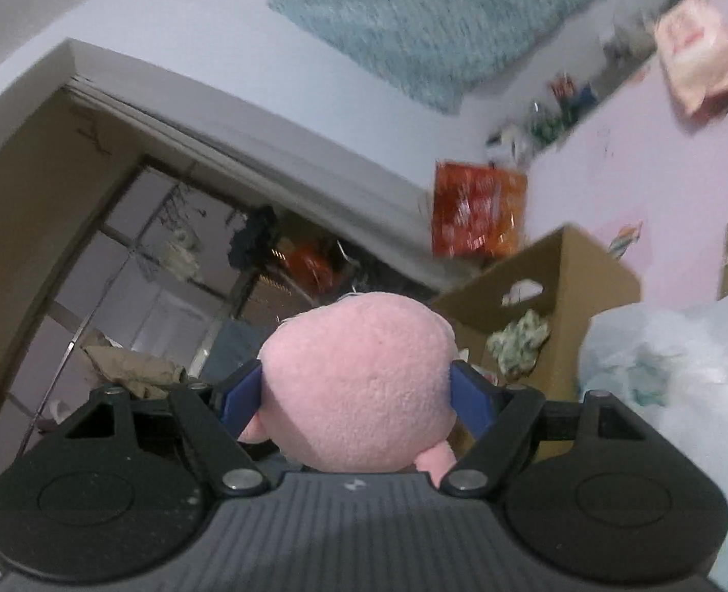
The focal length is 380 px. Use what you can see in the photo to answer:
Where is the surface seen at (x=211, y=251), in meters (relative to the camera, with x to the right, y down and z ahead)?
(-1.285, -0.372, 3.031)

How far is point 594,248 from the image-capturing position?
0.311 m

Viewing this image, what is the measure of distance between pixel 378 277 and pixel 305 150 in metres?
0.923

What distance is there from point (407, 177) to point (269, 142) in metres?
0.702

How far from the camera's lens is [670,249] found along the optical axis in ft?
0.965

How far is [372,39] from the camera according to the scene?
145.6 cm

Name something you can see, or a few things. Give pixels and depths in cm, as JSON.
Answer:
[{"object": "box", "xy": [590, 272], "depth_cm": 29.7}, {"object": "crumpled cloth", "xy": [519, 342], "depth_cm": 40.7}, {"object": "light blue plastic bag", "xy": [671, 355], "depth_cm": 16.7}, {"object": "round pink plush toy", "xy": [359, 379], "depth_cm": 11.9}]

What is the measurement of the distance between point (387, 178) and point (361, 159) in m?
0.151

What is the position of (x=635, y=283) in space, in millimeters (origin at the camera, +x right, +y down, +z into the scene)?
(279, -10, 321)

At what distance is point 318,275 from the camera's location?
8.383 feet

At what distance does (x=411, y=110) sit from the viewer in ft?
5.708

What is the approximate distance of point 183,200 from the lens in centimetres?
303.9

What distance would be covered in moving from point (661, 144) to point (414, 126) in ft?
5.278

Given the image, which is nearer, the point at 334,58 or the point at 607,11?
the point at 607,11

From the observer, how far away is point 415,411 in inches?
4.67

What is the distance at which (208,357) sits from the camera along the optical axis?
272.9 cm

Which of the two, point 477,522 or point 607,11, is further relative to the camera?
point 607,11

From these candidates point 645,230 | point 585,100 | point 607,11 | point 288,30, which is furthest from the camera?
point 288,30
